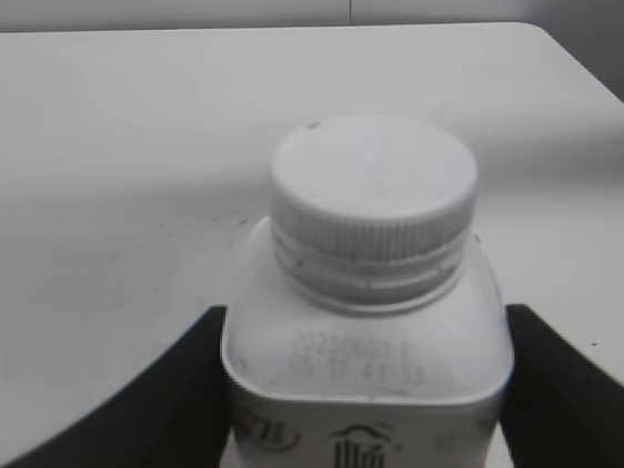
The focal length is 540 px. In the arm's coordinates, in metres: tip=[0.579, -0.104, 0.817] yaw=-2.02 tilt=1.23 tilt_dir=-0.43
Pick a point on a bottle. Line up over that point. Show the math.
Bottle: at (369, 353)
Going straight down, the gripper lands at: (367, 349)
Error right in the image ~ 0.001 m
Error up in the image ~ -0.015 m
Image right, in the arm's axes = (cos(yaw), sin(yaw)) = (cos(-2.02), sin(-2.02)) = (-0.434, -0.901)
Image up, in the arm's axes = (-sin(yaw), cos(yaw)) = (0.901, -0.434)
Move = error right * image right + error up * image up = 0.001 * (-0.434, -0.901) + (-0.015) * (0.901, -0.434) = (-0.014, 0.006) m
Goal = tip + move = (0.579, -0.104) + (-0.014, 0.006) = (0.565, -0.098) m
Distance to move = sqrt((-0.014)**2 + 0.006**2) = 0.015 m
Lined up already (within 0.02 m)? 0.015 < 0.02, so yes
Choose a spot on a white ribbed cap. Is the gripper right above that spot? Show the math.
White ribbed cap: at (373, 209)
Going straight down, the gripper lands at: (367, 349)
Error right in the image ~ 0.002 m
Error up in the image ~ -0.002 m
Image right, in the arm's axes = (cos(yaw), sin(yaw)) = (cos(-2.02), sin(-2.02)) = (-0.434, -0.901)
Image up, in the arm's axes = (-sin(yaw), cos(yaw)) = (0.901, -0.434)
Move = error right * image right + error up * image up = 0.002 * (-0.434, -0.901) + (-0.002) * (0.901, -0.434) = (-0.003, -0.001) m
Goal = tip + move = (0.579, -0.104) + (-0.003, -0.001) = (0.576, -0.105) m
Distance to move = sqrt((-0.003)**2 + (-0.001)**2) = 0.003 m
Lined up (within 0.02 m)? 0.003 < 0.02, so yes
